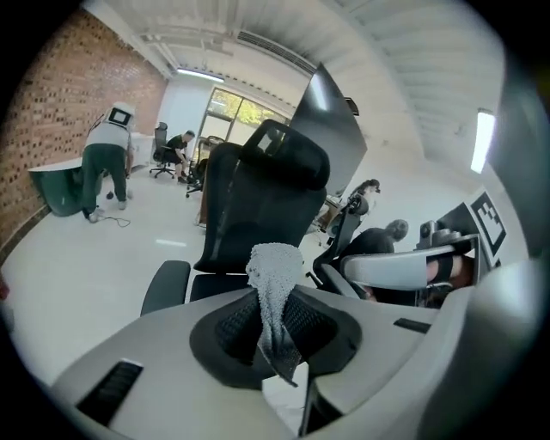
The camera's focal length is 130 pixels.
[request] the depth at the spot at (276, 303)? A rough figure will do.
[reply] About 9 cm.
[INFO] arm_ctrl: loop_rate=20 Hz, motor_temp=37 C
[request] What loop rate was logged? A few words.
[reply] 20 Hz
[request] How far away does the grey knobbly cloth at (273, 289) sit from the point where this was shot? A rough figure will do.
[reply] Looks like 9 cm.
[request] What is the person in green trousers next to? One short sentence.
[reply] The person is next to a table with a green side.
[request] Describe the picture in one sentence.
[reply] A fisheye view of a bright office with a brick wall, black office chairs and several people, with a gripper holding a grey textured cloth in the foreground.
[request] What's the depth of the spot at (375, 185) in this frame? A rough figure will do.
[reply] Around 227 cm.
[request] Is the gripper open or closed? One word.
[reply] Closed
